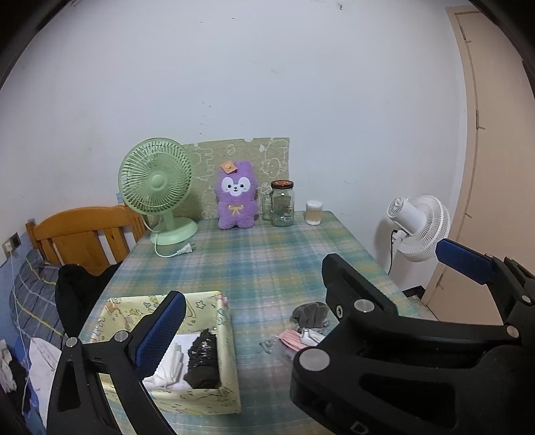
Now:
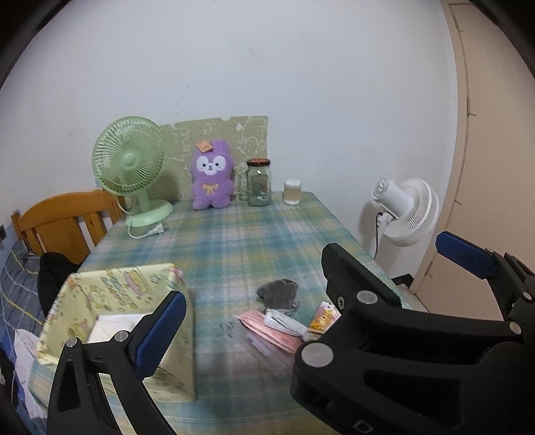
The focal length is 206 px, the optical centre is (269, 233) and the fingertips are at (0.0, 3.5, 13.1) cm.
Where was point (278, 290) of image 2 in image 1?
[312, 311]
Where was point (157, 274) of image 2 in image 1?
[203, 301]
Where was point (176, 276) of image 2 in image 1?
[223, 303]
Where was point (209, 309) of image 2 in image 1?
[247, 329]
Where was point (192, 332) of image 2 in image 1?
[234, 351]
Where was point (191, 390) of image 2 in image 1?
[239, 403]
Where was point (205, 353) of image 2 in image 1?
[247, 369]
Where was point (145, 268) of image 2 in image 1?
[190, 295]
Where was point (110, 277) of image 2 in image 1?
[154, 303]
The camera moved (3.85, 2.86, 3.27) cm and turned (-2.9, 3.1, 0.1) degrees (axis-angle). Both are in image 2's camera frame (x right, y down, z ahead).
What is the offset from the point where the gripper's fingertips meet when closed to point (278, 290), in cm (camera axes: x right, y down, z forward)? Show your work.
Match in image 1: (312, 311)
Lens distortion: too large to triangulate
Estimated depth: about 27.2 cm
Right of the camera = (x - centre x) * depth / focal length = (278 - 269) * 27.2 / 206 = 1.2 cm
Down from the camera = (y - centre y) * depth / focal length = (290 - 233) * 27.2 / 206 = 7.5 cm
Offset = (right, down, depth) - fingertips = (1.2, 7.5, 27.2) - (0.0, 3.5, 13.1) = (1.2, 4.0, 14.1) cm
Between the fingers? no
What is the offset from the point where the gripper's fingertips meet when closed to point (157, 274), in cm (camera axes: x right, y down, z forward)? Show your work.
Match in image 1: (203, 301)
Lens distortion: too large to triangulate
Estimated depth: about 24.2 cm
Right of the camera: about -15.0 cm
Down from the camera: about 5.4 cm
Offset = (right, down, depth) - fingertips = (-15.0, 5.4, 24.2) - (0.0, 3.5, 13.1) = (-15.0, 1.9, 11.1) cm
Between the fingers? no
